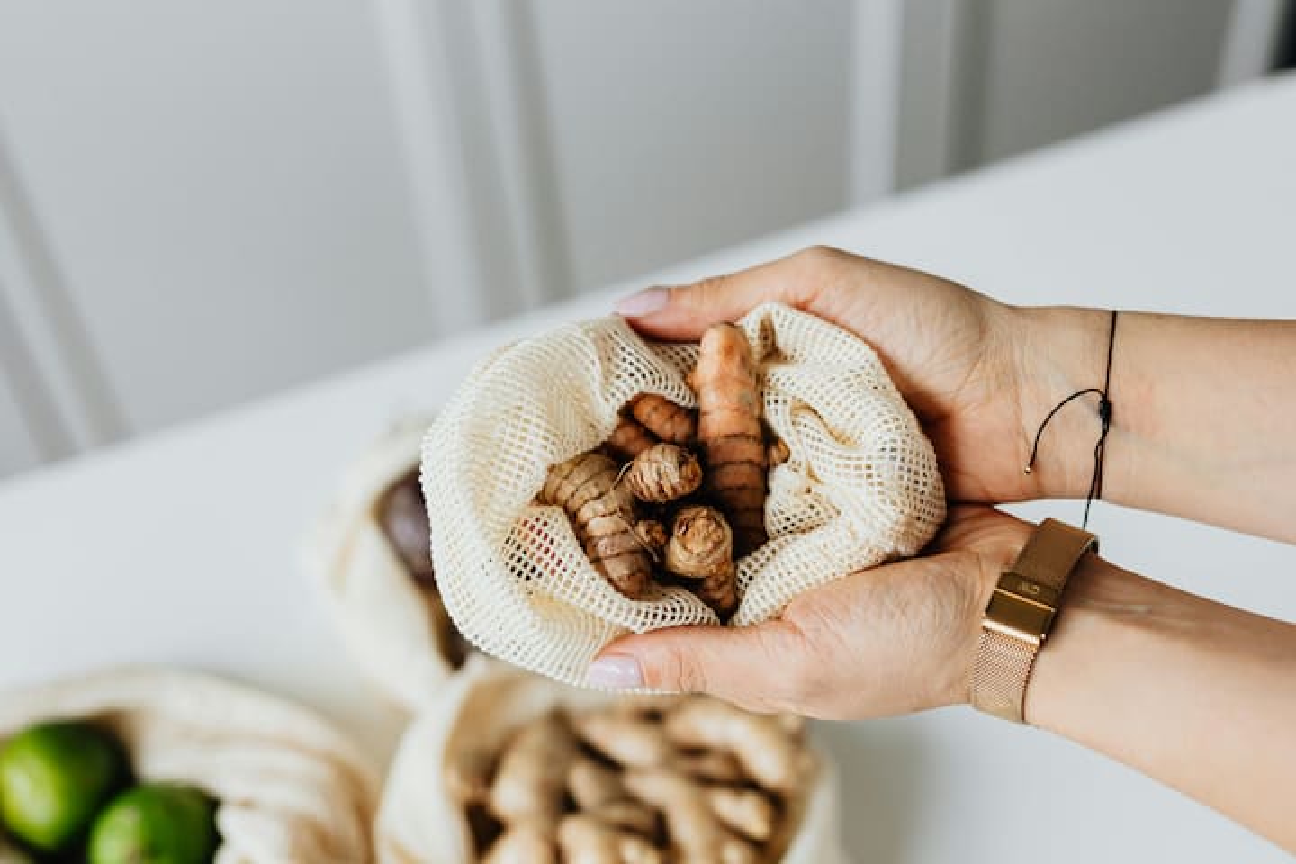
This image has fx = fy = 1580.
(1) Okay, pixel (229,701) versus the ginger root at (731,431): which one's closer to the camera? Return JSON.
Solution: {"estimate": "ginger root at (731,431)"}
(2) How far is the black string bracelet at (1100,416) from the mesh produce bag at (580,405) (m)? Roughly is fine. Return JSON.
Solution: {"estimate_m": 0.18}
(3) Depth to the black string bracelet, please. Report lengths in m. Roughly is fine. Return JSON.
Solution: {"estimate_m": 0.54}
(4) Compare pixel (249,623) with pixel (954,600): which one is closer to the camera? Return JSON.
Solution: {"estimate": "pixel (954,600)"}
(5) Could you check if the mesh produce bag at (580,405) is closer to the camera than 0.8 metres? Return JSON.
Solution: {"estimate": true}
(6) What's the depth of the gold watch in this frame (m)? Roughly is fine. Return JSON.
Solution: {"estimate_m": 0.48}
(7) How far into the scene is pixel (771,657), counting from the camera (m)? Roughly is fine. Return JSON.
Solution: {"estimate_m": 0.48}
